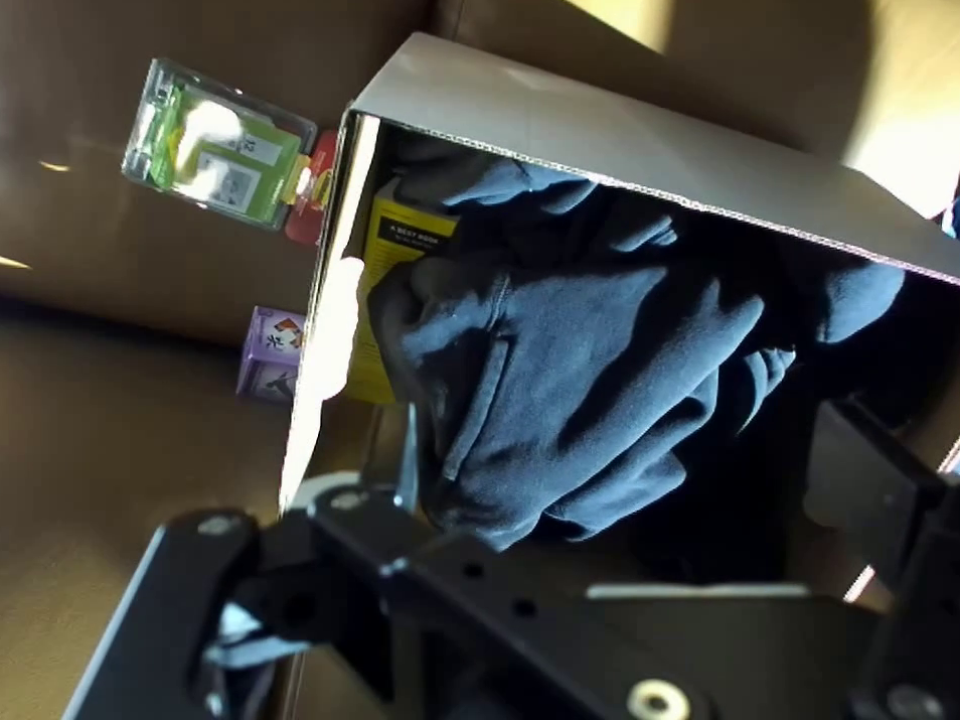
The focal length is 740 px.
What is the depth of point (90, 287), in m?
0.65
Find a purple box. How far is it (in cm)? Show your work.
Location: (272, 345)
Edges: (264, 398), (279, 310)
Size in pixels = √((279 − 264)² + (398 − 310)²) = 89 px
Real size ≈ 8.2 cm
Distance from the camera = focal length × real size ÷ size in pixels = 740 × 8.2 ÷ 89 = 68.2 cm
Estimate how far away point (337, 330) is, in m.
0.47
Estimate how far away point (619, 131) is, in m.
0.48
